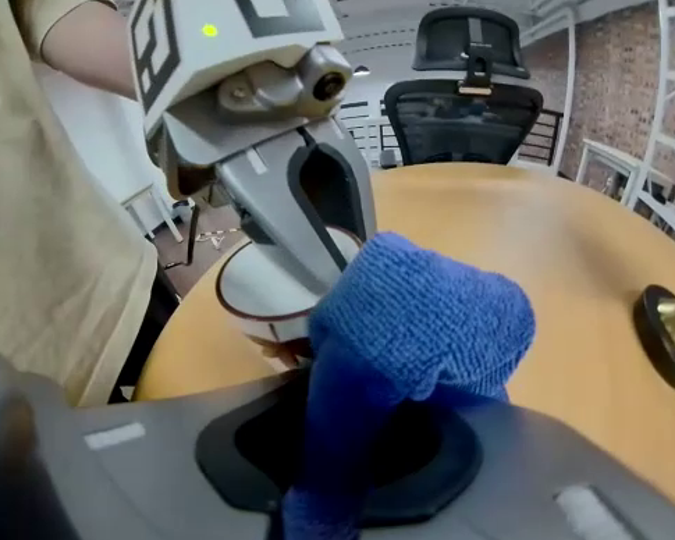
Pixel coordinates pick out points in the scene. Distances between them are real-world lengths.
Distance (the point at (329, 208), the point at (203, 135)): 9 cm
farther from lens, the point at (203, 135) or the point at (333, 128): The point at (333, 128)
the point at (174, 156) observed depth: 7 cm
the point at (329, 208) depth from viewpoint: 14 cm
